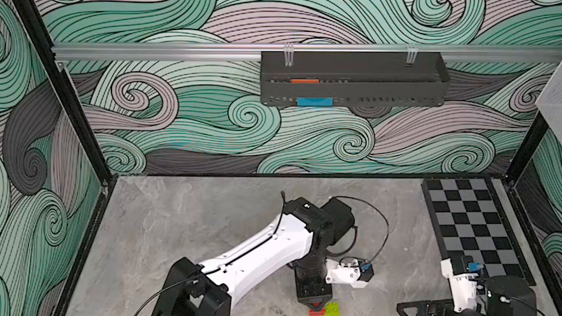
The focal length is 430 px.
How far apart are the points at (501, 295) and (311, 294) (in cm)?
31.5
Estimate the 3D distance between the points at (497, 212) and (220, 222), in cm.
72.0
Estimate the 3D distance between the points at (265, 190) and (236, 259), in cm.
65.1
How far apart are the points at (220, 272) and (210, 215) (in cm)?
61.4
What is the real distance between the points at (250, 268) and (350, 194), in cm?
67.7
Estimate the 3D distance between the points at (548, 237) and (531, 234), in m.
0.056
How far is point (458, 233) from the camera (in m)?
1.053
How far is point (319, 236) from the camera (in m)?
0.667
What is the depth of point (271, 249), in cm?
60.8
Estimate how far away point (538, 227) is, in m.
1.165
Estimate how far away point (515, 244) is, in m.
1.034
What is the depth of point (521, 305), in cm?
59.3
